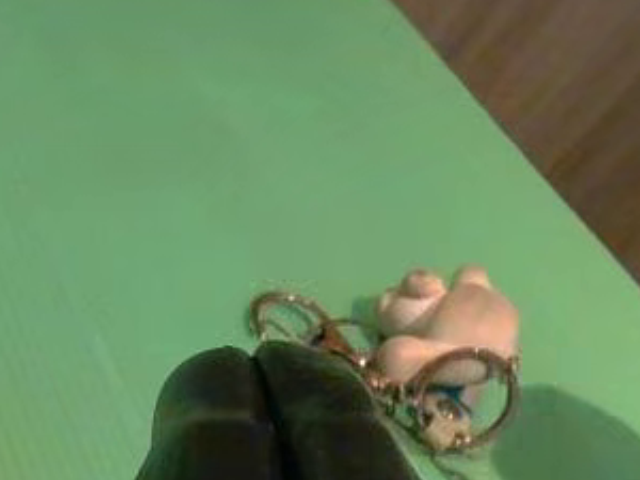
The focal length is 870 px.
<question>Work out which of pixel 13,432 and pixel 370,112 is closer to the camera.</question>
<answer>Pixel 13,432.</answer>
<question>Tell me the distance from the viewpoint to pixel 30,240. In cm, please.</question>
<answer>21.9 centimeters.</answer>
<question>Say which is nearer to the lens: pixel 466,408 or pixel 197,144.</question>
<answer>Pixel 466,408.</answer>
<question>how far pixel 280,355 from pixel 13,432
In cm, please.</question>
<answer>10.7 centimeters.</answer>
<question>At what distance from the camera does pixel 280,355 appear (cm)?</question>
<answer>9.5 centimeters.</answer>
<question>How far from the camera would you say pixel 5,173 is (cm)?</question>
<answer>23.1 centimeters.</answer>
